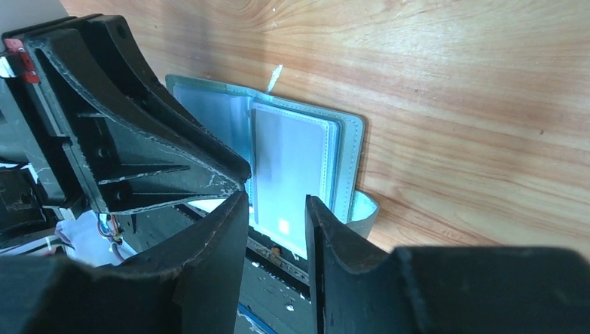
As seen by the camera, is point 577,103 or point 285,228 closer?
point 577,103

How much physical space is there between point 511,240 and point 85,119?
20.6 centimetres

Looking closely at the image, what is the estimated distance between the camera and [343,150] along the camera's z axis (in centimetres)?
16.9

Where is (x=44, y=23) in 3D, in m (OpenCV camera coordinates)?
(-0.124, -0.071, 0.155)

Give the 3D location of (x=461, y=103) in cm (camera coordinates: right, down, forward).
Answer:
(6.8, -2.6, 13.3)

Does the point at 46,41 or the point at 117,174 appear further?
the point at 117,174

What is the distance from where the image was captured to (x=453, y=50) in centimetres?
12.9

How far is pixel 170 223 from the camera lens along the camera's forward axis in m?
0.345

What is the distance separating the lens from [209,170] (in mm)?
185

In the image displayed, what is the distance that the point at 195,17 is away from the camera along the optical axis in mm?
221

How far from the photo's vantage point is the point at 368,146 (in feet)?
0.545

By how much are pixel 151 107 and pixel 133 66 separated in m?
0.024

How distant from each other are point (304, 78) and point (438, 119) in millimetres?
74

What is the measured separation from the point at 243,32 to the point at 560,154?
6.71 inches

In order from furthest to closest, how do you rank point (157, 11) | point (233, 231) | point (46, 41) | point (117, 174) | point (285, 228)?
point (157, 11) → point (285, 228) → point (117, 174) → point (46, 41) → point (233, 231)

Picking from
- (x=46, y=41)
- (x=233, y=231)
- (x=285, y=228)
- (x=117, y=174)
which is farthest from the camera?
(x=285, y=228)

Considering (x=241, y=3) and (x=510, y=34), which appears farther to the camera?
(x=241, y=3)

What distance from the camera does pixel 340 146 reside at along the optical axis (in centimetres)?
17.0

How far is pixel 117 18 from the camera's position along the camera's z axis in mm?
177

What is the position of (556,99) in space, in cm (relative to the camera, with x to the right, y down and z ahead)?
(9.2, -2.4, 11.4)

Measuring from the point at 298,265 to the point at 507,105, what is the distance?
17.6cm

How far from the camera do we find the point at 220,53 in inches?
8.51
